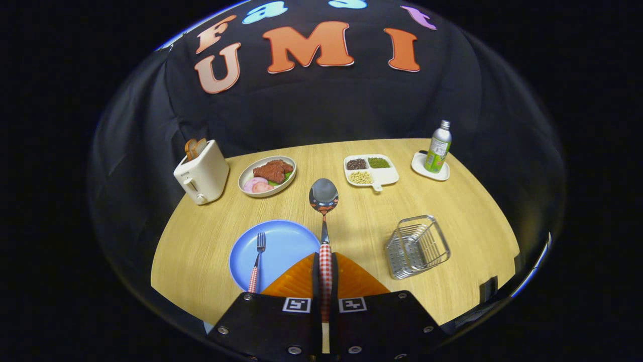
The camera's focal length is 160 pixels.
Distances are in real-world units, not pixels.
How far is the spot at x=415, y=288 to the spot at x=195, y=125?
Roughly 1.192 meters.

How far is the spot at x=392, y=209 to the spot at x=335, y=128?
Roughly 0.504 meters.

How far is the spot at x=340, y=116 to the spot at x=346, y=130?
Roughly 0.083 meters.

